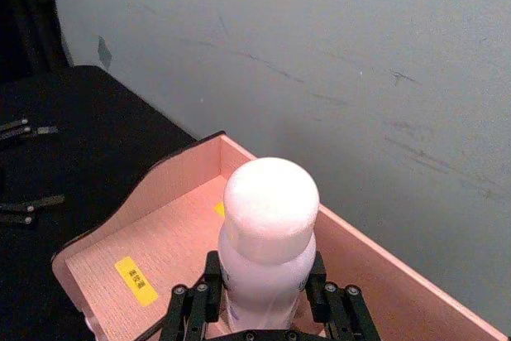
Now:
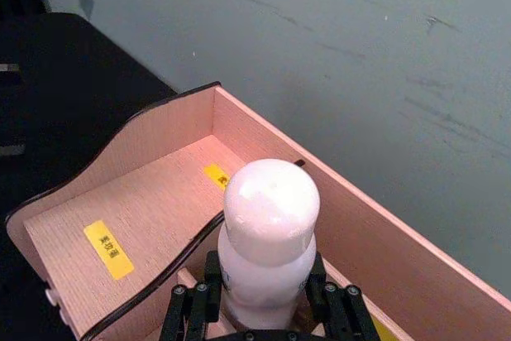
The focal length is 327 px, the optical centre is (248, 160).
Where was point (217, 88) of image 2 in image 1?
[222, 137]
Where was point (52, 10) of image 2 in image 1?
[74, 63]
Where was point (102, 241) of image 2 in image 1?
[131, 274]
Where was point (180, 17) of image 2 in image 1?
[189, 70]
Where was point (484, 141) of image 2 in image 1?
[454, 173]
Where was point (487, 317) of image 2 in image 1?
[457, 327]
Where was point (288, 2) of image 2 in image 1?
[280, 59]
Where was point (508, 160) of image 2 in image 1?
[474, 188]
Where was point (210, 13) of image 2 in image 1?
[215, 67]
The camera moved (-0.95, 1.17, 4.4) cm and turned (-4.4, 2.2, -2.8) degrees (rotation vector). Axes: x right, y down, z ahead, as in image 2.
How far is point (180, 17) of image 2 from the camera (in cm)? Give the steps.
In image 1: (189, 70)
Lens distortion: small
Without the rotation = (189, 70) rotated by (4.4, -2.2, 2.8) degrees = (180, 38)
Disparity in y = 38 - 17 = 21 px
Pixels from centre = 38 - 160 = -122 px
Depth = (focal length * move down - pixels from centre * move ahead) / disparity = (327 * 1.17 - (-122) * 4.4) / 21 = (382.59 - (-536.8)) / 21 = 919.39 / 21 = 43.8 cm
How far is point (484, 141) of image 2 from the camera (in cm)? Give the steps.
In image 1: (454, 173)
Lens distortion: small
Without the rotation = (454, 173) rotated by (4.4, -2.2, 2.8) degrees = (436, 157)
Disparity in x = 436 - 484 = -48 px
Pixels from centre = 436 - 248 = 188 px
Depth = (focal length * move right - pixels from centre * move ahead) / disparity = (327 * (-0.95) - 188 * 4.4) / (-48) = (-310.65 - 827.2) / (-48) = -1137.85 / (-48) = 23.7 cm
